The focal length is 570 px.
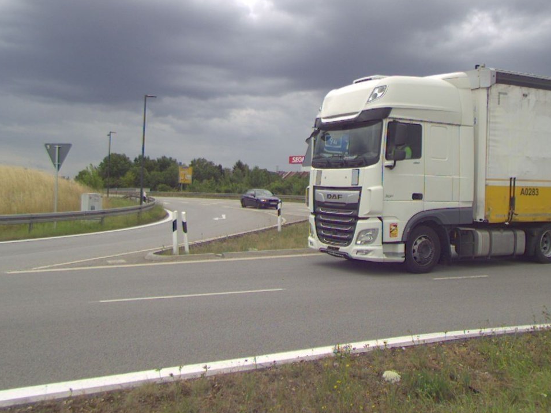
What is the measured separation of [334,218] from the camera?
492 inches

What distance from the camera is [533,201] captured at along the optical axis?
42.0 ft

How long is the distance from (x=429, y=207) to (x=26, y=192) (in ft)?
71.7

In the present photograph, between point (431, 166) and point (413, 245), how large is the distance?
155cm

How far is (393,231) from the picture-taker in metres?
11.0

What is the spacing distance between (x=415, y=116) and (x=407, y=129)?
2.45 m

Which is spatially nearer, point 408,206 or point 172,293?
point 172,293

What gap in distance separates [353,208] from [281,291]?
390 centimetres

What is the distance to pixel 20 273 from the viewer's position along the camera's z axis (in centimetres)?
1010

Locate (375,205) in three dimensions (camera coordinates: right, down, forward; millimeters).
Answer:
(1996, -28, 11350)

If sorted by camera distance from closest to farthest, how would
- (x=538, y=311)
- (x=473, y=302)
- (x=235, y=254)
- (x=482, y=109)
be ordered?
(x=538, y=311)
(x=473, y=302)
(x=482, y=109)
(x=235, y=254)

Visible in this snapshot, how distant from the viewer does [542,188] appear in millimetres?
12918

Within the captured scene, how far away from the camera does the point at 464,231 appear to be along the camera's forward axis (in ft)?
43.2

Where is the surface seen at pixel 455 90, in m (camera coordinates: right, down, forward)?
(3.69, -2.27, 11.64)

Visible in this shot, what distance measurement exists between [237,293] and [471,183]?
20.1 ft

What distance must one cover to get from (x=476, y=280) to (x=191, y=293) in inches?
193

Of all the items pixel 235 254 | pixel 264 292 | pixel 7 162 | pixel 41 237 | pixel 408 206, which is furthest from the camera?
pixel 7 162

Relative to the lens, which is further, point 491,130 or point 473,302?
point 491,130

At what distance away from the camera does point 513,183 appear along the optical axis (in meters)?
12.4

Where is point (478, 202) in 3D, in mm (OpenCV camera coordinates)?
(4281, -79, 12058)

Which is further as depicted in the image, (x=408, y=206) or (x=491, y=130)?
(x=491, y=130)

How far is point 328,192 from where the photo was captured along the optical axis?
1274cm

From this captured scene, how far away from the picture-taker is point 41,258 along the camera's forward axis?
1230 cm
